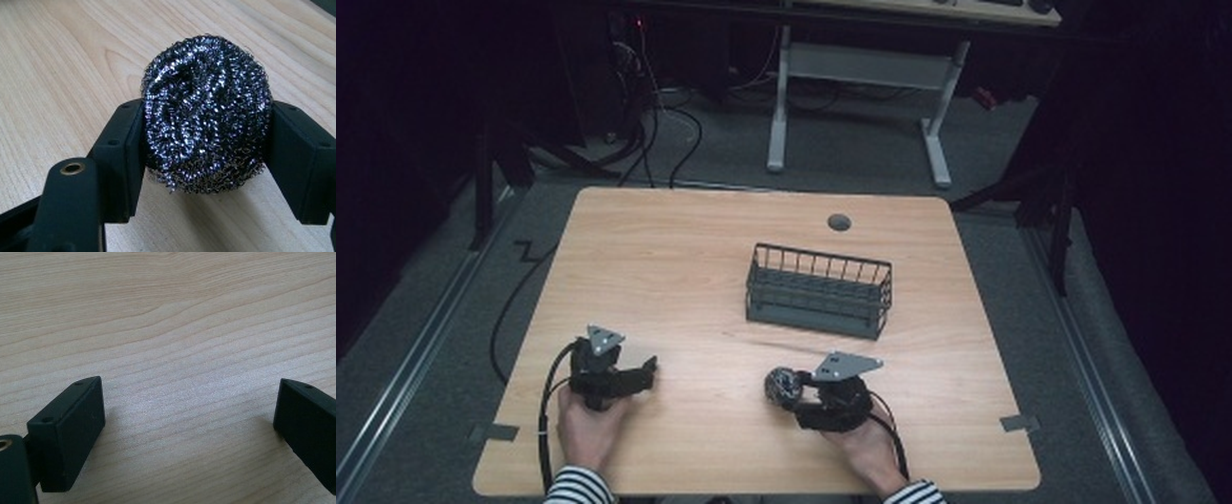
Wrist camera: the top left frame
The steel scourer seen at (206, 112) has a width of 0.041 m.
The camera sees the steel scourer seen at (206, 112) at a depth of 0.087 m.
